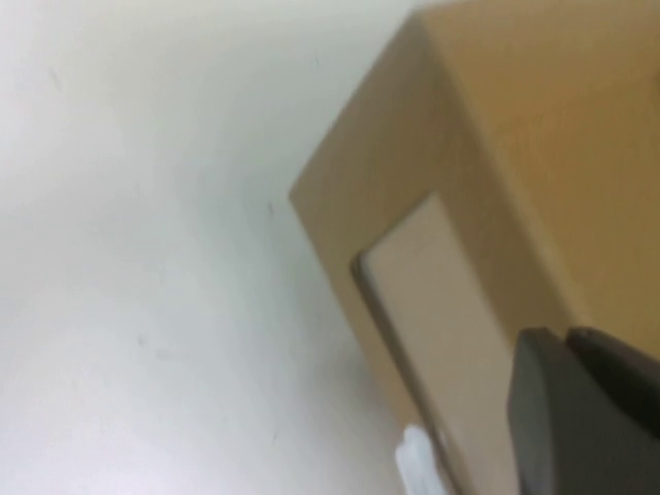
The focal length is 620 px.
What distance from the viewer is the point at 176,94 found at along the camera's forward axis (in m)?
0.380

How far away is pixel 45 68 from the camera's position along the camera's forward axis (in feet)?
1.090

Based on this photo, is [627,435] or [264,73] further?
[264,73]

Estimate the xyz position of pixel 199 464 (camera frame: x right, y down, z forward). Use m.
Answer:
(-0.056, 0.097, 0.288)

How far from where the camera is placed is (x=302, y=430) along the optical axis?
1.092 feet

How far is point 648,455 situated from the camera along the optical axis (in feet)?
0.237

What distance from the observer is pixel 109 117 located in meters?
0.344

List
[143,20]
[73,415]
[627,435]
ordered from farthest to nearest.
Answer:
[143,20]
[73,415]
[627,435]

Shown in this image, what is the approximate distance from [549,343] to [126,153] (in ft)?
0.930

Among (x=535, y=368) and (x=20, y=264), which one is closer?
(x=535, y=368)

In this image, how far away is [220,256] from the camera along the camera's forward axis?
0.351m

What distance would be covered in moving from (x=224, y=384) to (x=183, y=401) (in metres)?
0.025

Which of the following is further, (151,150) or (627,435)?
(151,150)

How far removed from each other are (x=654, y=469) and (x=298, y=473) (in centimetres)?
26.9

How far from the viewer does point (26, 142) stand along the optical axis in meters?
0.307

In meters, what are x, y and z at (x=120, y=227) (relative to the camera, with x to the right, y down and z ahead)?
(-0.102, -0.014, 0.316)

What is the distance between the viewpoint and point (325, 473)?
328mm

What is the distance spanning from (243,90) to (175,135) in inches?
2.86

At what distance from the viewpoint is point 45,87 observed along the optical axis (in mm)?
327

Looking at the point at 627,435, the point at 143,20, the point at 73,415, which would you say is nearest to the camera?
the point at 627,435

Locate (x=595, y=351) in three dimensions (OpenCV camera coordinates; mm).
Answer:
(45, 16, 103)

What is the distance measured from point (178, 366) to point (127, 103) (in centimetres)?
15.4
